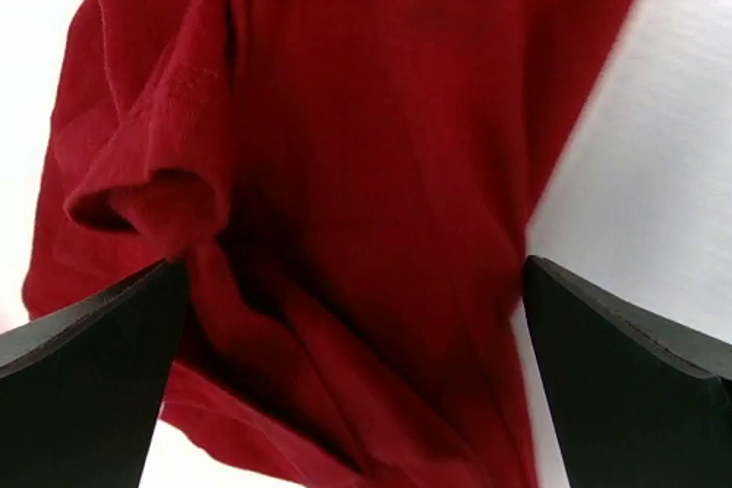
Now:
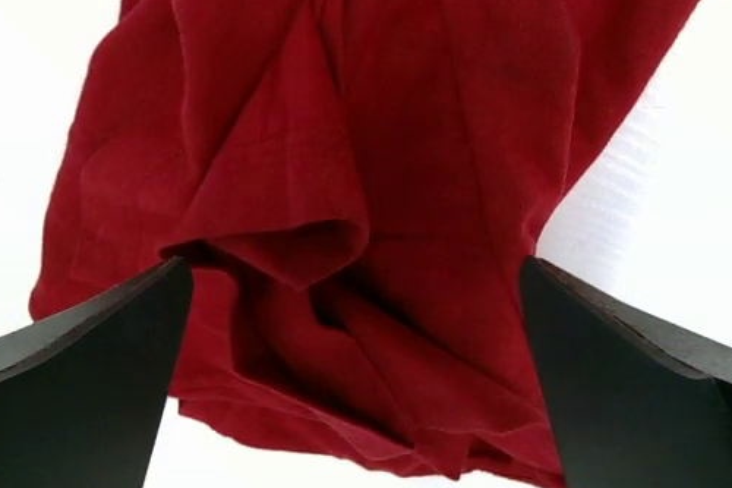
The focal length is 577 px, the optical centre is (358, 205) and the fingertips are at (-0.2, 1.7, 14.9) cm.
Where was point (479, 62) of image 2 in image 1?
[398, 7]
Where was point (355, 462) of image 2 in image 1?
out of view
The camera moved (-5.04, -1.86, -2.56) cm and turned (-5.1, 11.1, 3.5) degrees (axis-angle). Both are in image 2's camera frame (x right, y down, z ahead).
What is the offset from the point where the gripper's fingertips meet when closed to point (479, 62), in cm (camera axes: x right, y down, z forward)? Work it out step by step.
Match in image 1: (398, 7)
Lens distortion: small
With the camera's turn undone = (398, 7) rotated by (5.1, -11.1, -3.5) degrees = (271, -53)
Parallax in x = 271 − 479 = -208 px
Pixels from centre = 271 − 358 = -87 px
Depth = (focal length × move right − pixels from centre × move ahead) / parallax = (577 × (-5.04) − (-87) × (-2.56)) / (-208) = (-2908.08 − 222.72) / (-208) = -3130.8 / (-208) = 15.1 cm
Right of the camera = (x − centre x) × depth / focal length = (479 − 358) × 15.1 / 577 = 3.2 cm
Down from the camera = (y − centre y) × depth / focal length = (62 − 205) × 15.1 / 577 = -3.7 cm
Offset = (right, down, depth) − fingertips = (3.2, -3.7, 15.1) − (-0.2, 1.7, 14.9) = (3.4, -5.4, 0.2) cm
Is that point where the fingertips would close? no
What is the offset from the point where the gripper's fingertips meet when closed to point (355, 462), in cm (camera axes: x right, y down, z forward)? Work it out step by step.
Match in image 1: out of view, so can't triangulate
Estimated depth ≈ 25.3 cm
Right of the camera = (x − centre x) × depth / focal length = (355 − 358) × 25.3 / 577 = -0.1 cm
Down from the camera = (y − centre y) × depth / focal length = (462 − 205) × 25.3 / 577 = 11.3 cm
Offset = (right, down, depth) − fingertips = (-0.1, 11.3, 25.3) − (-0.2, 1.7, 14.9) = (0.1, 9.6, 10.4) cm
Is that point where the fingertips would close? no
